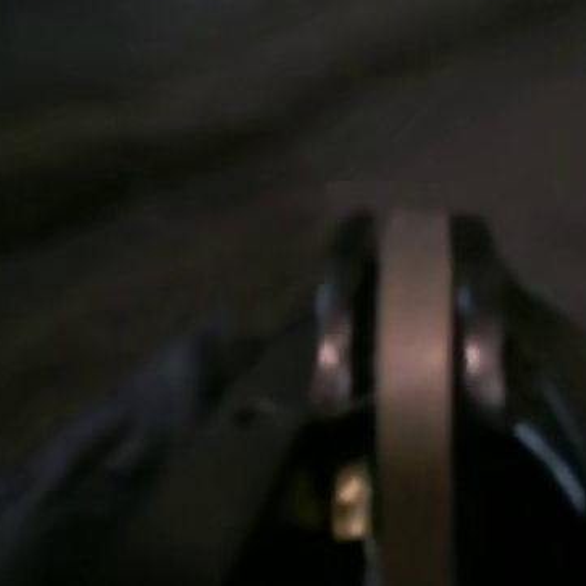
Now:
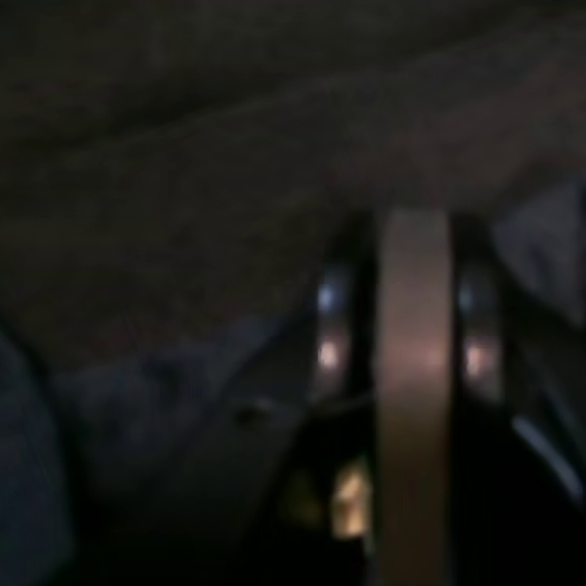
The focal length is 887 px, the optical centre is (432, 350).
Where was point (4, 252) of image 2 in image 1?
out of view
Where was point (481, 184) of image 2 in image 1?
[180, 318]
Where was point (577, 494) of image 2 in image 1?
on the gripper
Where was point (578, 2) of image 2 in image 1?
[247, 146]
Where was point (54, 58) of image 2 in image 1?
out of view
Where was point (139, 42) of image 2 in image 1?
out of view
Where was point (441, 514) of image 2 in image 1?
on the gripper
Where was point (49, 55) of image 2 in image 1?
out of view
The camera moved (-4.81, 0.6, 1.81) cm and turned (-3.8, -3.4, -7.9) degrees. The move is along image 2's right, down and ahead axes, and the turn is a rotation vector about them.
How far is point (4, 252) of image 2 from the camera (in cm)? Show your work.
Same point in image 1: out of view, so can't triangulate
Depth by eye ≈ 17.2 cm
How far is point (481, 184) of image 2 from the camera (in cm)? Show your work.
Same point in image 1: (180, 318)
Lens distortion: small
Without the rotation = (180, 318) rotated by (3.8, 3.4, 7.9) degrees = (245, 229)
Shift in x = 245 - 481 = -236 px
Pixels from centre = 245 - 432 = -187 px
Depth = (focal length * move right - pixels from centre * move ahead) / shift = (887 * (-4.81) - (-187) * 1.81) / (-236) = (-4266.47 - (-338.47)) / (-236) = -3928 / (-236) = 16.6 cm
